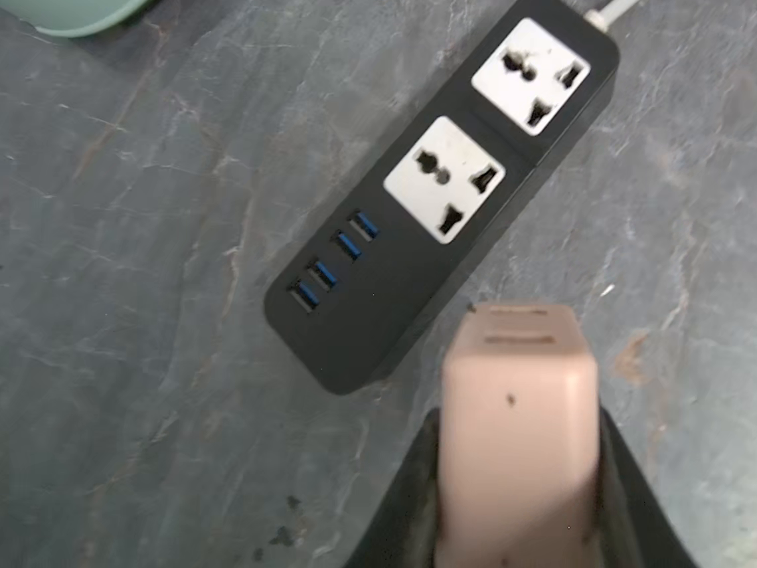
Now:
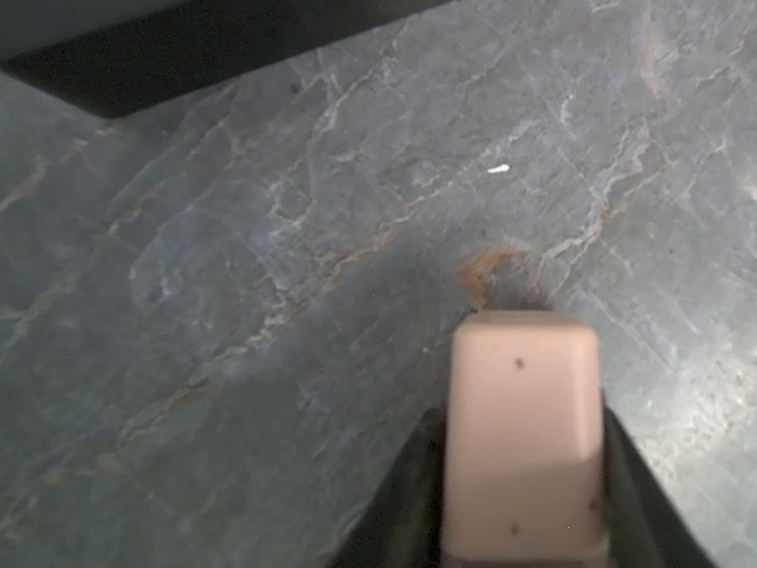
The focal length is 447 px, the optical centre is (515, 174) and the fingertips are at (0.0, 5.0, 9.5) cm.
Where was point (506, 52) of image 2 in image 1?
[576, 214]
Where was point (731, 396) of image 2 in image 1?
out of view
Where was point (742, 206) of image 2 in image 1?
out of view
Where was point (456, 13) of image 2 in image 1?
[535, 207]
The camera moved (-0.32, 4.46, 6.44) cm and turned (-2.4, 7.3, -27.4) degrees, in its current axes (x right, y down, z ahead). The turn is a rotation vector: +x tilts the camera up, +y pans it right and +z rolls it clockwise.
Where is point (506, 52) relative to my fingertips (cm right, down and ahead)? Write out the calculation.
In image 1: (576, 214)
Lens distortion: small
Without the rotation = (576, 214) rotated by (2.4, -7.3, 27.4) degrees = (500, 206)
Parallax in y = 206 - 52 = 154 px
Pixels from centre = 206 - 174 = 32 px
Depth = (focal length * move down - pixels from centre * move ahead) / parallax = (447 * 4.46 - 32 * 6.44) / 154 = (1993.62 - 206.08) / 154 = 1787.54 / 154 = 11.6 cm
Right of the camera ~ -0.2 cm
Down from the camera ~ -3.0 cm
From the fingertips = (right, down, depth) - fingertips = (-0.2, -3.0, 11.6) - (0.0, 5.0, 9.5) = (-0.2, -8.0, 2.1) cm
Between the fingers? no
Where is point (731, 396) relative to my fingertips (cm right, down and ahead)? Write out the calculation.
In image 1: out of view, so can't triangulate
Depth ~ 11.9 cm
Right of the camera ~ 5.8 cm
Down from the camera ~ 5.6 cm
From the fingertips = (right, down, depth) - fingertips = (5.8, 5.6, 11.9) - (0.0, 5.0, 9.5) = (5.8, 0.6, 2.4) cm
Between the fingers? no
